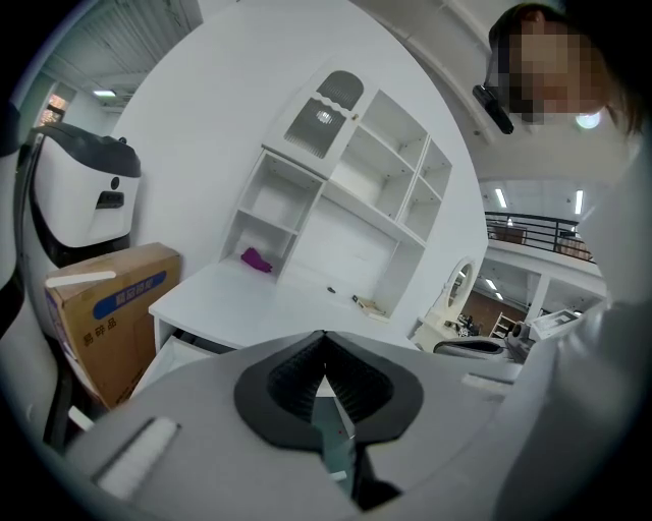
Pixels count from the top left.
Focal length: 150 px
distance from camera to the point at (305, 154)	52.5 cm
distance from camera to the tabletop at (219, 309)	33.5 cm
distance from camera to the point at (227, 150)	62.3 cm
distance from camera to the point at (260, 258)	73.3 cm
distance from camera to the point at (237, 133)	61.3 cm
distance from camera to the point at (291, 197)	79.8 cm
